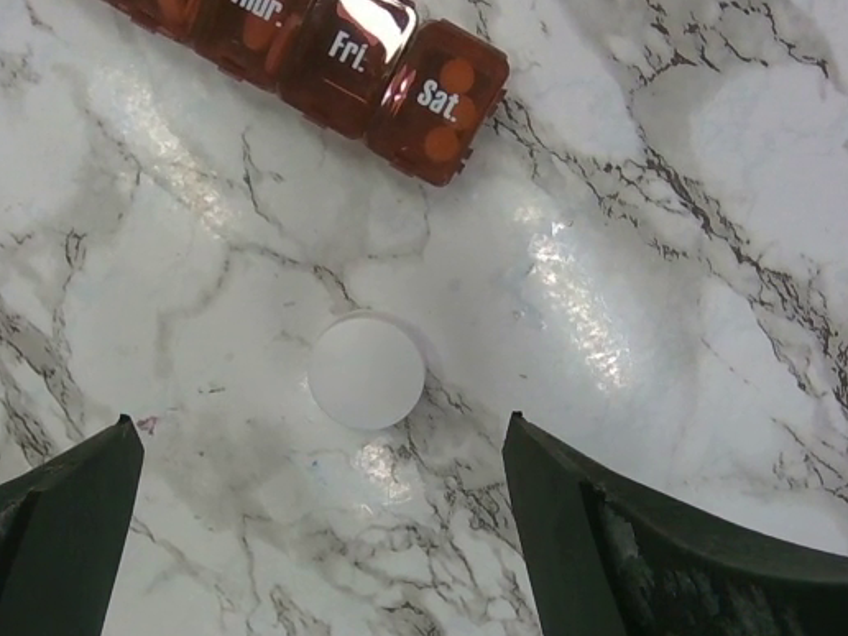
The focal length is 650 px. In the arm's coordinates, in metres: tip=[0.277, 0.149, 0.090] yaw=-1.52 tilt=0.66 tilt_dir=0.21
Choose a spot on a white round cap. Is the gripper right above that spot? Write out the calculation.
White round cap: pixel (365, 367)
Where the gripper would land: (354, 370)
Error right in the picture ≈ 0.004 m
Error up in the picture ≈ 0.001 m
Picture right, in the arm's axes = (cos(yaw), sin(yaw)) = (cos(-1.52), sin(-1.52)) = (0.051, -0.999)
Picture up, in the arm's axes = (-sin(yaw), cos(yaw)) = (0.999, 0.051)
Move = error right × picture right + error up × picture up = 0.004 × (0.051, -0.999) + 0.001 × (0.999, 0.051) = (0.001, -0.004) m
New position = tip + move = (0.277, 0.149) + (0.001, -0.004) = (0.278, 0.145) m
Distance to move = √(0.001² + (-0.004)²) = 0.004 m
Lined up (within 0.02 m)? 0.004 < 0.02, so yes
